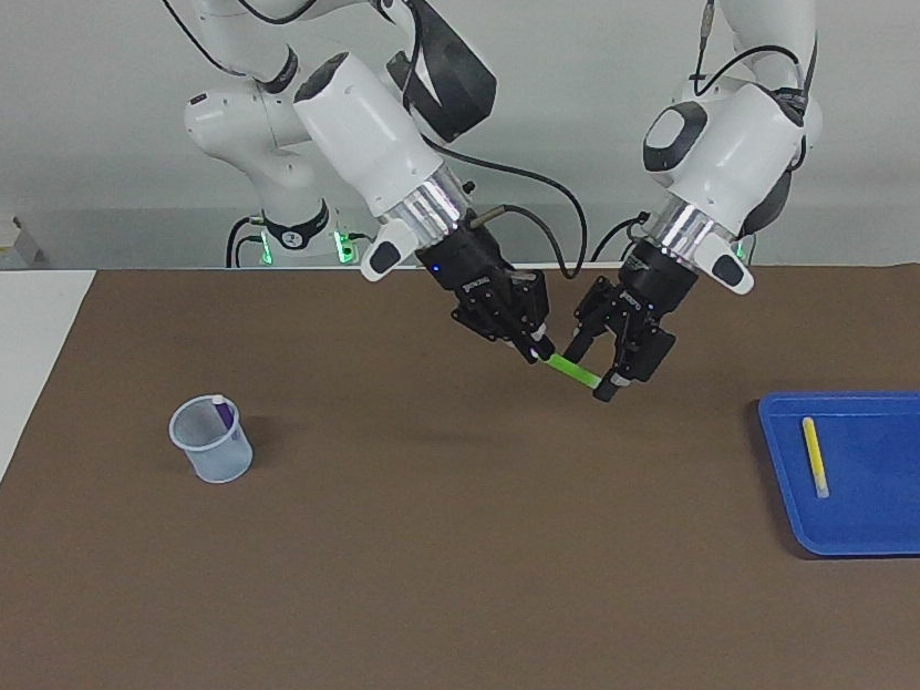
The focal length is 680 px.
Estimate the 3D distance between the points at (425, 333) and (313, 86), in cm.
57.8
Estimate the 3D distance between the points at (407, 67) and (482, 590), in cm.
62.5
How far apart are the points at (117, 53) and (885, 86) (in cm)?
181.4
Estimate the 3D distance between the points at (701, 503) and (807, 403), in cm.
25.0
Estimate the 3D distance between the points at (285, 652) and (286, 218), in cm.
78.1
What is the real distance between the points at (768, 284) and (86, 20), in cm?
152.8
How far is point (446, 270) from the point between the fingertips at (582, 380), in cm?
21.0
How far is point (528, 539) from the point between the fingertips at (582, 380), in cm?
27.3
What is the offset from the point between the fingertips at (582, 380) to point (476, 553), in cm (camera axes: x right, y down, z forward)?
-13.0, 23.1, 14.1
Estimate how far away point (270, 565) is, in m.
0.907
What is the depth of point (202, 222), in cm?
191.8
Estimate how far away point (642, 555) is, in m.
0.928
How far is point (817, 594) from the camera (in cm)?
89.4
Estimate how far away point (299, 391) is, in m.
1.075
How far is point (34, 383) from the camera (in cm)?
107.0
